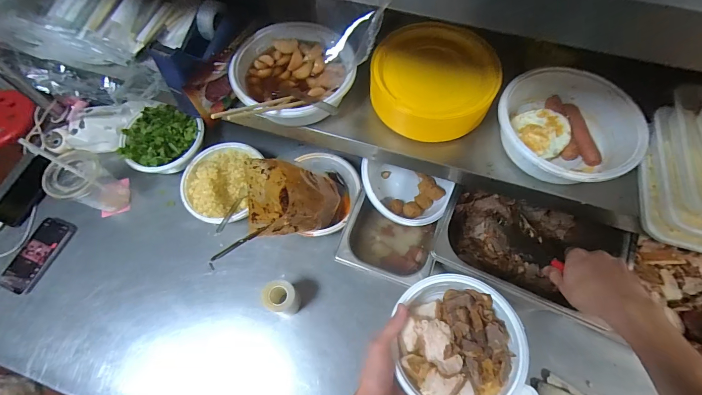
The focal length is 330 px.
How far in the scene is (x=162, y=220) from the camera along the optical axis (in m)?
0.692

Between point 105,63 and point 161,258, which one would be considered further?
point 161,258

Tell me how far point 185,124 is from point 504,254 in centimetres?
71.3

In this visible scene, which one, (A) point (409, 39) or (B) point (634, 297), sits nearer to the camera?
(B) point (634, 297)

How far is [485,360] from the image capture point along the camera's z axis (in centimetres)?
42.4

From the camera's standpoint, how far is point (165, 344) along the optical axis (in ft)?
1.952

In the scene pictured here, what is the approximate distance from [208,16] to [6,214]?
67.3 cm

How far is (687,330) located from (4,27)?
1195 mm

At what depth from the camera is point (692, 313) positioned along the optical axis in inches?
21.33

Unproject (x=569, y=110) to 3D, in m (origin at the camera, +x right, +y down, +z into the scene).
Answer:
(0.306, -0.123, 0.465)

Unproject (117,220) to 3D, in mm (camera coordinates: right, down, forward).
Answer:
(-493, 48, 702)

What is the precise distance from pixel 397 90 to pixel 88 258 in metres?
0.680

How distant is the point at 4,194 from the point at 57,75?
370 mm

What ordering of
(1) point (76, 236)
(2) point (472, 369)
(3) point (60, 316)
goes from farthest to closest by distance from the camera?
(1) point (76, 236) > (3) point (60, 316) > (2) point (472, 369)

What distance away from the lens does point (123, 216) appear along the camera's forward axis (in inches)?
27.82

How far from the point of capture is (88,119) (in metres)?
0.748

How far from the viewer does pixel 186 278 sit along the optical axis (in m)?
0.636

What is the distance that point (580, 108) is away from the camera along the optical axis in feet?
1.536

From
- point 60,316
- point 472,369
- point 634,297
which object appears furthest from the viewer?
point 60,316

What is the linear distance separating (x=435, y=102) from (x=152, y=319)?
0.616 meters

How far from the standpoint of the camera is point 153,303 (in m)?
0.618

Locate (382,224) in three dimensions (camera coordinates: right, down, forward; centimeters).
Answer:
(6.3, 5.5, 67.0)

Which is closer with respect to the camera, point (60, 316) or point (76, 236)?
point (60, 316)
